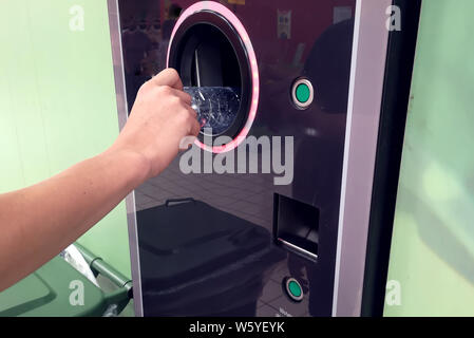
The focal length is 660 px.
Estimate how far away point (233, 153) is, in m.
0.99
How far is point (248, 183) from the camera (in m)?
0.98
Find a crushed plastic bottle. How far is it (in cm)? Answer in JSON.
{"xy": [214, 107], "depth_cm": 103.8}
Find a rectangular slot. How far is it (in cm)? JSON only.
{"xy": [296, 226], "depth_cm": 97.2}
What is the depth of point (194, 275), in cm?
112.6
